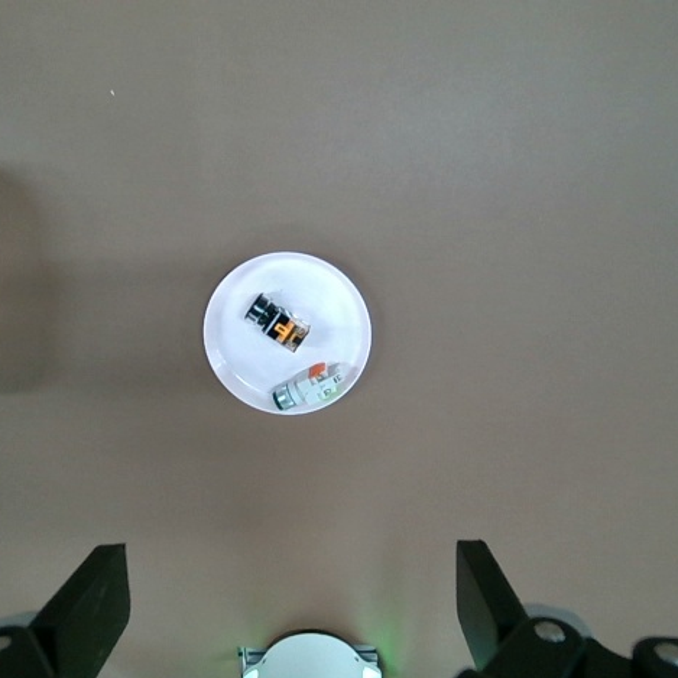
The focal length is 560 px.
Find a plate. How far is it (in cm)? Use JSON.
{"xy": [301, 282], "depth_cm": 61.4}
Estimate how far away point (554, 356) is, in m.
0.638
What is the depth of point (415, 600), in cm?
73.2
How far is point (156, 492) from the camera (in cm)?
69.0
